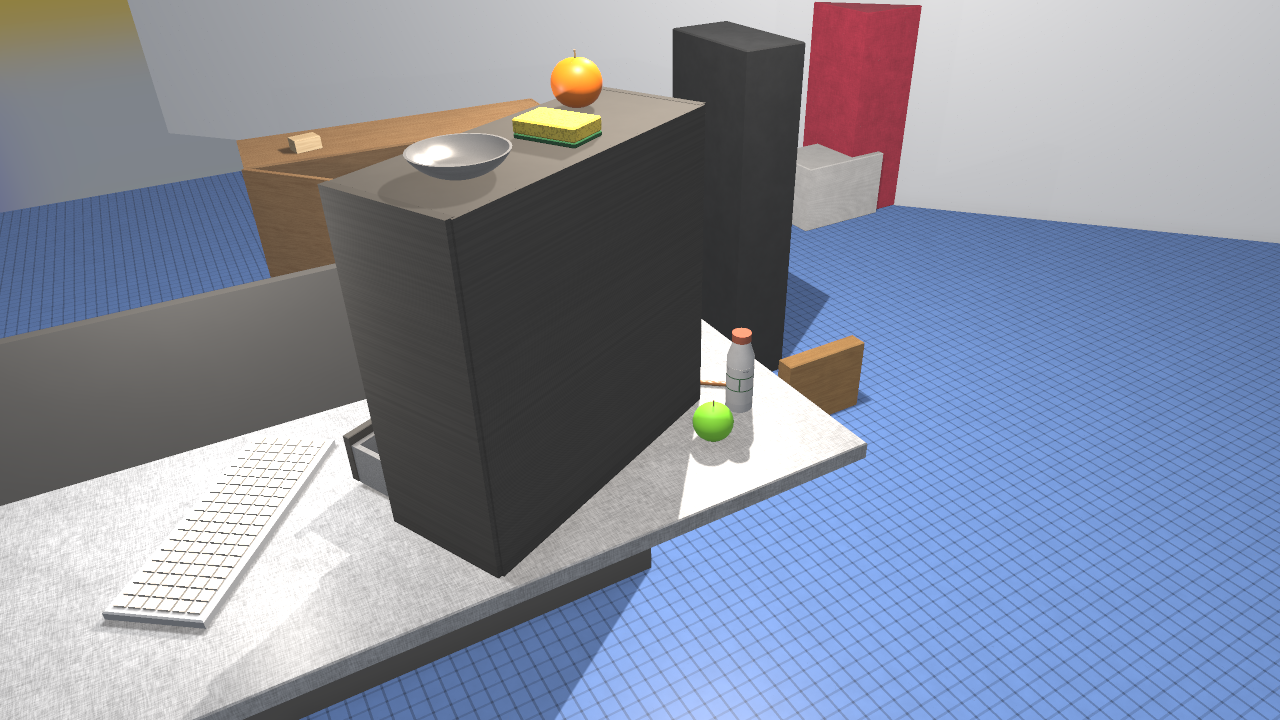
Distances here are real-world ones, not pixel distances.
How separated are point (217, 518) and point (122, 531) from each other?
0.13 m

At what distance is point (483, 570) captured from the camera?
1086mm

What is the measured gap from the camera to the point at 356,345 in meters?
1.02

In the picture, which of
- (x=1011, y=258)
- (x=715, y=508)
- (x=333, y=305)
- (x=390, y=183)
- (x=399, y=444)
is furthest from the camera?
(x=1011, y=258)

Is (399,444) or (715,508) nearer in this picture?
(399,444)

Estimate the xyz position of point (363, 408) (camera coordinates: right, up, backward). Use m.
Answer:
(-0.450, -0.079, -1.400)

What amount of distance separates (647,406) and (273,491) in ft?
1.76

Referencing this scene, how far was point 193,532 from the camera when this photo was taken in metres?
1.13

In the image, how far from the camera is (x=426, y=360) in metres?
0.95

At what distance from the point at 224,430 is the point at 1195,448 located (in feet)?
8.80

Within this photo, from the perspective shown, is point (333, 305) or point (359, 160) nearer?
point (333, 305)

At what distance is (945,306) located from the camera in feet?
11.30

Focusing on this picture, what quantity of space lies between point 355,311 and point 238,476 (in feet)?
1.36

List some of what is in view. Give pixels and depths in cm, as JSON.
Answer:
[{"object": "bowl", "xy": [458, 154], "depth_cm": 97.1}, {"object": "sponge", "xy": [557, 127], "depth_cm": 100.1}]

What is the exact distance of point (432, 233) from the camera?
843mm

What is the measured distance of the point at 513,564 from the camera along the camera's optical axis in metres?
1.09

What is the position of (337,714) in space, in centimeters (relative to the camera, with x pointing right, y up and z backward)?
(-66.8, -78.3, -190.2)

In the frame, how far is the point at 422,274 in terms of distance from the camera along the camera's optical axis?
2.895ft
